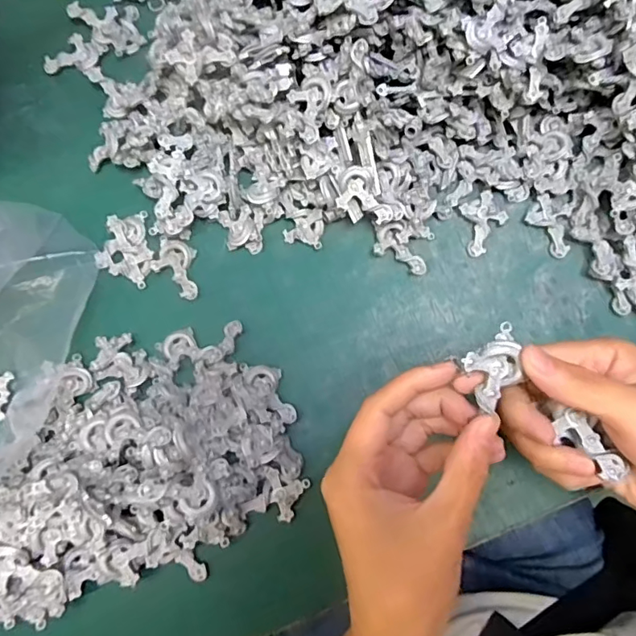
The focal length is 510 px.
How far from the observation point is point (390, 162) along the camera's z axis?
1.174ft

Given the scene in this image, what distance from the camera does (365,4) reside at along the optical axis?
34.1cm

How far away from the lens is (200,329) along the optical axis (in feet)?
1.218

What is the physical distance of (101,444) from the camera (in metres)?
0.318

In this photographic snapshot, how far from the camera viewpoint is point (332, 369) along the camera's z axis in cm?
36.0

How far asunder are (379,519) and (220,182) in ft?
0.830

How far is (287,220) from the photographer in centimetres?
38.0

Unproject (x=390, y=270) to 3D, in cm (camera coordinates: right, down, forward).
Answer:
(5.3, -3.5, 37.3)

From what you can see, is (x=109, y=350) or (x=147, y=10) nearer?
(x=109, y=350)

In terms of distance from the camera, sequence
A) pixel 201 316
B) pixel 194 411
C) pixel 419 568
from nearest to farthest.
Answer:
pixel 419 568
pixel 194 411
pixel 201 316

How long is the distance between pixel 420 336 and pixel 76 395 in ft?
0.798

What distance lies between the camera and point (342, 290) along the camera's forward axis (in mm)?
373

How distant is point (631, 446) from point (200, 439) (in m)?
0.230

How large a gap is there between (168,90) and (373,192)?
7.17 inches

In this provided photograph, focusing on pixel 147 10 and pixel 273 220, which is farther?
pixel 147 10

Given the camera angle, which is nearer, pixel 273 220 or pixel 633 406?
pixel 633 406

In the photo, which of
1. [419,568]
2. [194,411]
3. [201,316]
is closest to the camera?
[419,568]

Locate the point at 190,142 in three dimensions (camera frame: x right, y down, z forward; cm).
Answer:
(-9.2, -12.7, 37.3)

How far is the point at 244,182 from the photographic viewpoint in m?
0.389

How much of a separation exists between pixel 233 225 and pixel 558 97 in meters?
0.255

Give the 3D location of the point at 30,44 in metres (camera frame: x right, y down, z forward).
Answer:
(-0.237, -0.225, 0.424)

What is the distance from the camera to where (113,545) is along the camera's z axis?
323mm

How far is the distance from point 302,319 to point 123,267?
0.136 meters
